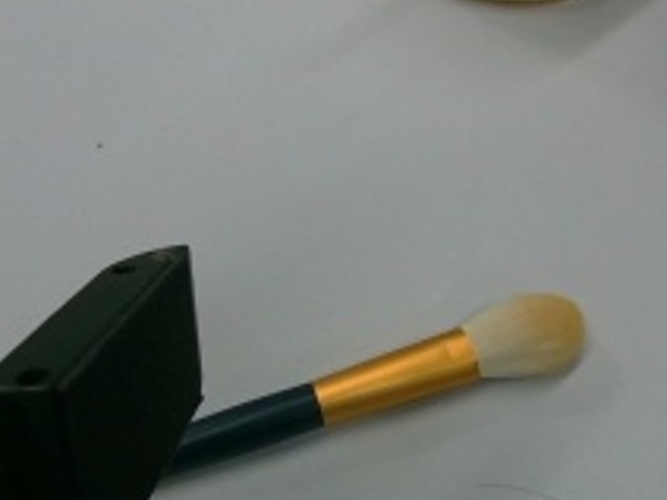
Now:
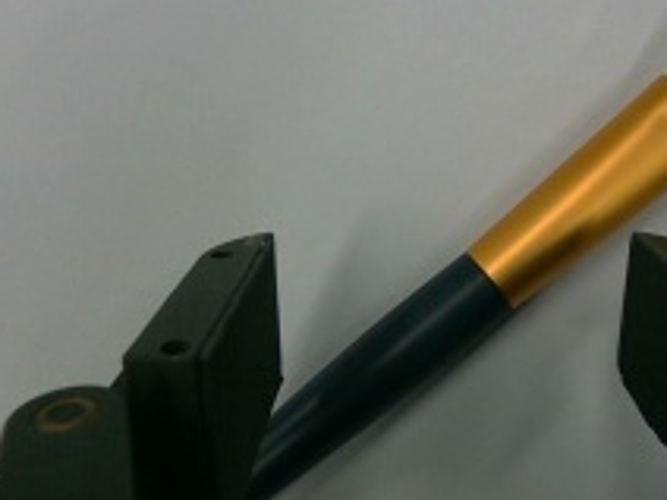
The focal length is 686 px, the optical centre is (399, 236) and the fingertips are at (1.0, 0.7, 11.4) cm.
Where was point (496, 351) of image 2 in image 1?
[305, 453]
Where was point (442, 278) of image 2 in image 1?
[287, 391]
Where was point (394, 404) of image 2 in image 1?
[219, 461]
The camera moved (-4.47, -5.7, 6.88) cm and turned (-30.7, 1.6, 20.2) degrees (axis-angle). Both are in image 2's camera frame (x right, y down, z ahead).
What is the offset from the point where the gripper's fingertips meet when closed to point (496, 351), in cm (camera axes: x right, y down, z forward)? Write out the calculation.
In image 1: (305, 453)
Lens distortion: small
Without the rotation = (305, 453) rotated by (30.7, -1.6, -20.2) degrees = (303, 106)
Disparity in y = 106 − 351 = -245 px
Pixels from centre = 106 − 236 = -130 px
Depth = (focal length × move down − pixels from centre × move ahead) ÷ disparity = (686 × (-5.7) − (-130) × 6.88) ÷ (-245) = (-3910.2 − (-894.4)) ÷ (-245) = -3015.8 ÷ (-245) = 12.3 cm
Right of the camera = (x − centre x) × depth ÷ focal length = (496 − 399) × 12.3 ÷ 686 = 1.7 cm
Down from the camera = (y − centre y) × depth ÷ focal length = (351 − 236) × 12.3 ÷ 686 = 2.1 cm
From the fingertips = (right, down, depth) − fingertips = (1.7, 2.1, 12.3) − (1.0, 0.7, 11.4) = (0.7, 1.4, 0.9) cm
Is that point where the fingertips would close? maybe
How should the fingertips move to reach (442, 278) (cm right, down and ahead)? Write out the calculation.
In image 1: (287, 391)
Lens distortion: small
Without the rotation = (287, 391) rotated by (30.7, -1.6, -20.2) degrees = (261, 56)
Disparity in y = 56 − 278 = -222 px
Pixels from centre = 56 − 236 = -180 px
Depth = (focal length × move down − pixels from centre × move ahead) ÷ disparity = (686 × (-5.7) − (-180) × 6.88) ÷ (-222) = (-3910.2 − (-1238.4)) ÷ (-222) = -2671.8 ÷ (-222) = 12.0 cm
Right of the camera = (x − centre x) × depth ÷ focal length = (442 − 399) × 12.0 ÷ 686 = 0.8 cm
Down from the camera = (y − centre y) × depth ÷ focal length = (278 − 236) × 12.0 ÷ 686 = 0.7 cm
From the fingertips = (right, down, depth) − fingertips = (0.8, 0.7, 12.0) − (1.0, 0.7, 11.4) = (-0.2, 0.0, 0.6) cm
Is that point where the fingertips would close? maybe
